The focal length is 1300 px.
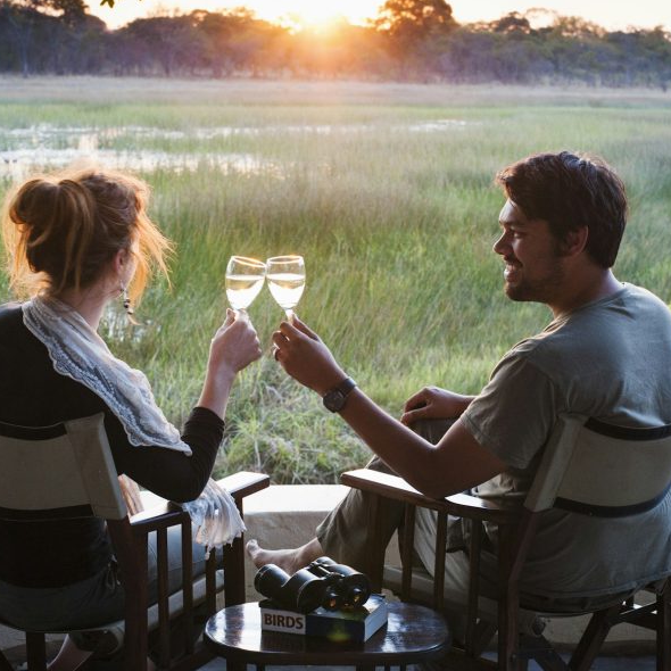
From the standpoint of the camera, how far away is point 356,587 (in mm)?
2056

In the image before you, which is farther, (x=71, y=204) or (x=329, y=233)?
(x=329, y=233)

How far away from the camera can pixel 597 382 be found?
2104 millimetres

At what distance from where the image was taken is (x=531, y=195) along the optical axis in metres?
2.26

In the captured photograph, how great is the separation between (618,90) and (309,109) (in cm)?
98

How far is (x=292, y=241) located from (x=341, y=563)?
5.28ft

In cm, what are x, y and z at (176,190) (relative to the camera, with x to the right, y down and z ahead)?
(-47, -43, 386)

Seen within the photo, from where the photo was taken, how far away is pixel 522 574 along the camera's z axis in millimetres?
2232

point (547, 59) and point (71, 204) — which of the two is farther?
point (547, 59)

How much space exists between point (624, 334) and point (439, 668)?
2.41ft

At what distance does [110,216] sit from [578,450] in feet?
2.88

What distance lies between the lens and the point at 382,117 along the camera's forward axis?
402 cm

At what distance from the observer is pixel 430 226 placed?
3.95m

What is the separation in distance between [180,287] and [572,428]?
76.0 inches

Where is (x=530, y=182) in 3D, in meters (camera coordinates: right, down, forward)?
(0.34, -0.27, 2.25)

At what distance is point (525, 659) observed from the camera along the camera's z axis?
225 centimetres

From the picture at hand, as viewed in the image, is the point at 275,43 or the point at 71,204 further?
the point at 275,43

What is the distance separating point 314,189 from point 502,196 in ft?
1.89

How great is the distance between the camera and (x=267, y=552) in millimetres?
2622

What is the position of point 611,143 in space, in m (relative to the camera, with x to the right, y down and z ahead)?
(0.87, -0.61, 4.12)

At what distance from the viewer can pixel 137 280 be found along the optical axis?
8.06ft
